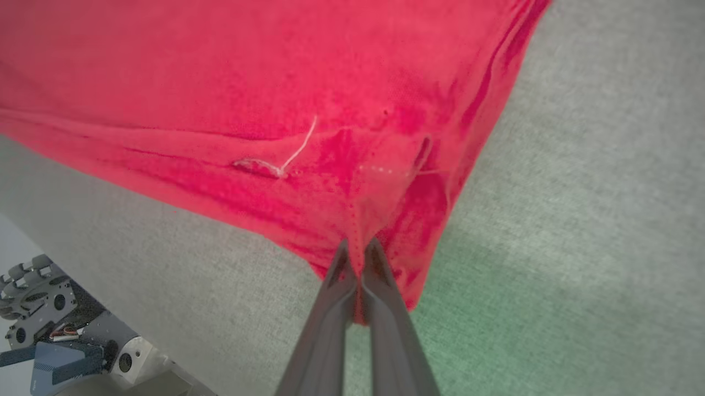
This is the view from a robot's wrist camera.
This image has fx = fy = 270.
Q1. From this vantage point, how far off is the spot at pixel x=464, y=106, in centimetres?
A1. Estimated at 11.0 cm.

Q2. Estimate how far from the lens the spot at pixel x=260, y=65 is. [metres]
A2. Close to 0.131 m.

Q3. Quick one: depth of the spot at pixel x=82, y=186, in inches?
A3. It's 6.3 in away.

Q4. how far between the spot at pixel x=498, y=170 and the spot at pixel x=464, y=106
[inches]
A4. About 1.2 in, straight-line.

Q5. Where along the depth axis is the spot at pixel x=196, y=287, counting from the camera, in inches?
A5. About 5.5 in from the camera.

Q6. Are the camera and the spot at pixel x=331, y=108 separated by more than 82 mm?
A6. yep

